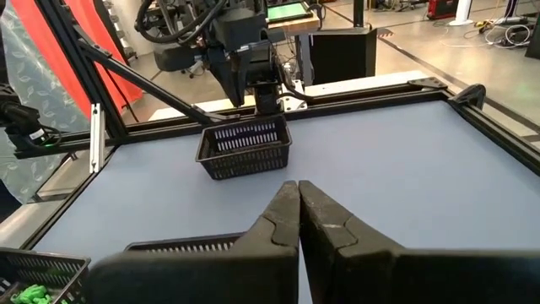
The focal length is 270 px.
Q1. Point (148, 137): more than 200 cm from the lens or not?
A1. no

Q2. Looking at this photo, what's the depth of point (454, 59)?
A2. 307.2 cm

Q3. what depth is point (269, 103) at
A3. 58.7 cm

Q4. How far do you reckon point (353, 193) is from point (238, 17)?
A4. 27.7 cm

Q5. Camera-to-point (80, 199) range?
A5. 48.6 cm

